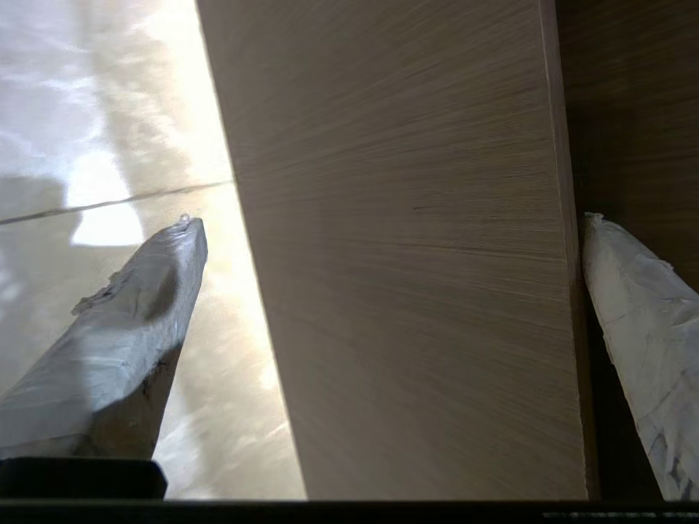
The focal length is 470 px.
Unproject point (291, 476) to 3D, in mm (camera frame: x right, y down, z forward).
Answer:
(-75, 278, 603)

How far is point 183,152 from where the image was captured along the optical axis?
51.1cm

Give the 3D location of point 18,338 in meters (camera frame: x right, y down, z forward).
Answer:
(-0.314, 0.073, 0.441)

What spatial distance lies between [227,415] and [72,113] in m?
0.361

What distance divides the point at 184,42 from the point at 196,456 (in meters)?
0.461

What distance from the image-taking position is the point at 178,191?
51.3 cm

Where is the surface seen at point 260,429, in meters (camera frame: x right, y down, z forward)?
(-0.109, 0.206, 0.572)

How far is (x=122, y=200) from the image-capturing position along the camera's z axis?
0.483m

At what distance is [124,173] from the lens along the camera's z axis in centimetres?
48.2

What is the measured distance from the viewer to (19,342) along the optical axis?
0.442 metres

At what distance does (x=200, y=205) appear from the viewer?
0.533 metres

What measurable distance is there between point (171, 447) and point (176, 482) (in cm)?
4.2

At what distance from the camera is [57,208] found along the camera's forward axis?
45.6cm

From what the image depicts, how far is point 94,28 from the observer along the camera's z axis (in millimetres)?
465

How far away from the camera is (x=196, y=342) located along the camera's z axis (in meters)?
0.533

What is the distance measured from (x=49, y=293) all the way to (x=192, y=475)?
0.251 metres

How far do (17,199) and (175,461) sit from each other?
1.042 feet

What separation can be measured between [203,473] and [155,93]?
0.425 meters
